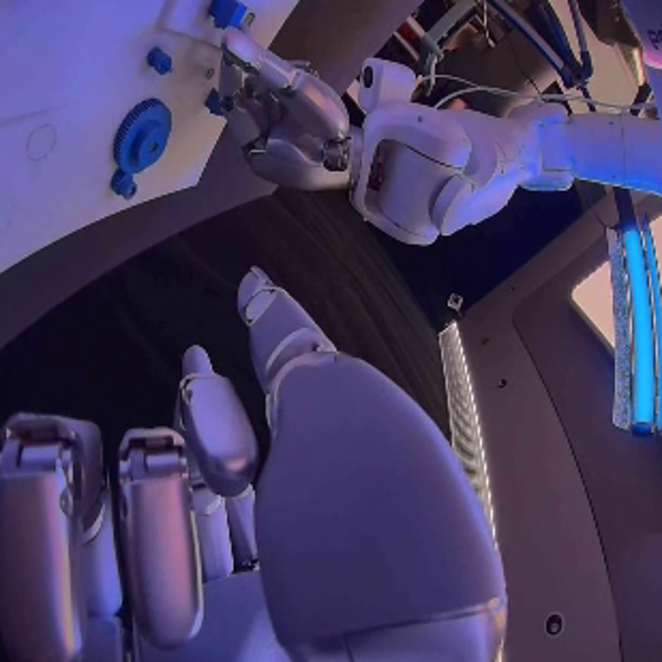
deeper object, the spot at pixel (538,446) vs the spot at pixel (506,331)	The spot at pixel (506,331).
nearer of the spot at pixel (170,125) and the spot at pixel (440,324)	The spot at pixel (170,125).
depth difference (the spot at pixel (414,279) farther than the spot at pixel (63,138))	3.0 m.
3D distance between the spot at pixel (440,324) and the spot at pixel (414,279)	0.5 m.
